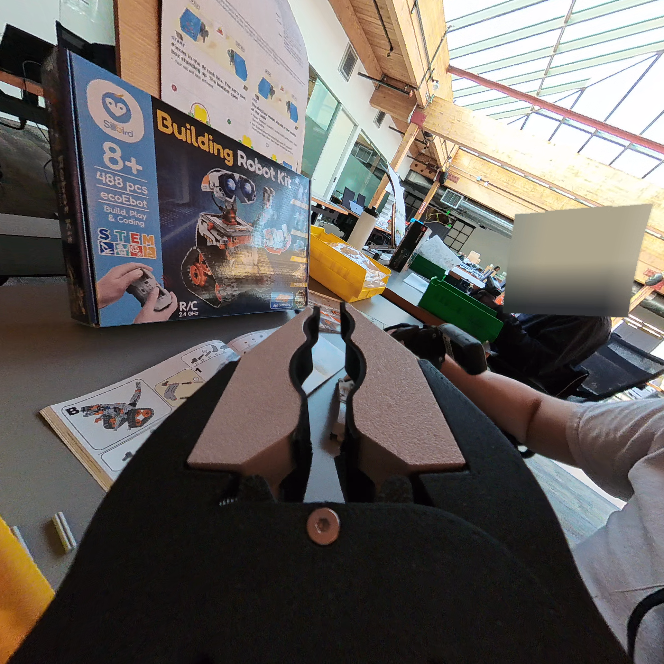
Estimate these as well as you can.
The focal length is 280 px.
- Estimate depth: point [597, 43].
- 4340 millimetres
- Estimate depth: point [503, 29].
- 4530 millimetres
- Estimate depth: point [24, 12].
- 2544 millimetres
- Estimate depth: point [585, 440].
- 387 millimetres
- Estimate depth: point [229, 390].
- 84 millimetres
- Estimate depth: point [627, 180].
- 4690 millimetres
